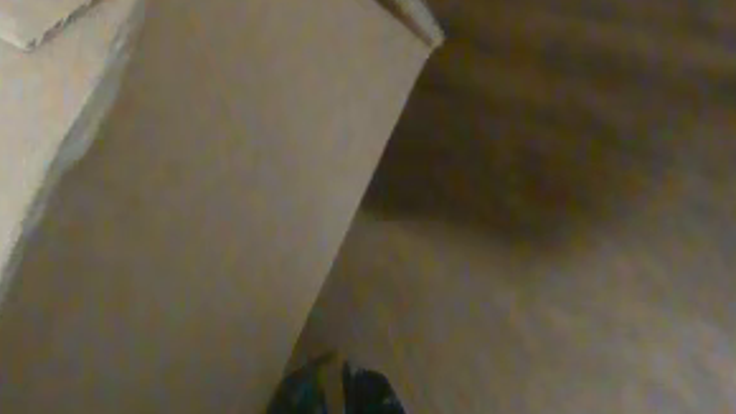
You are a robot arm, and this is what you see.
**Question:** Range to the spot at pixel (x=620, y=387)?
A: 107 mm B: 34 mm C: 61 mm
**Answer:** A

**Question:** What is the distance between the camera and the spot at pixel (x=694, y=333)?
A: 141 mm B: 206 mm C: 97 mm
**Answer:** C

**Question:** Need to know the nearer one: the spot at pixel (x=321, y=336) or the spot at pixel (x=541, y=339).
A: the spot at pixel (x=321, y=336) B: the spot at pixel (x=541, y=339)
**Answer:** B

